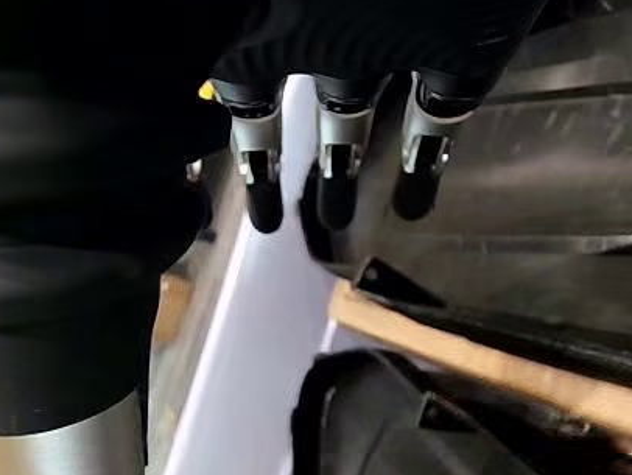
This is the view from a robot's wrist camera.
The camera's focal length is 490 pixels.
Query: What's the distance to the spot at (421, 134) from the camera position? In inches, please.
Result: 5.6
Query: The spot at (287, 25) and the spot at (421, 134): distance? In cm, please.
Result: 8.0
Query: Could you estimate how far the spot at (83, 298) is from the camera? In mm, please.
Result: 59
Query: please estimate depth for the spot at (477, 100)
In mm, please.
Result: 119
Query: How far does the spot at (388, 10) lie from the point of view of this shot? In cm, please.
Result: 7.3
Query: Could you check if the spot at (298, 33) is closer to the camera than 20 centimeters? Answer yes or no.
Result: yes
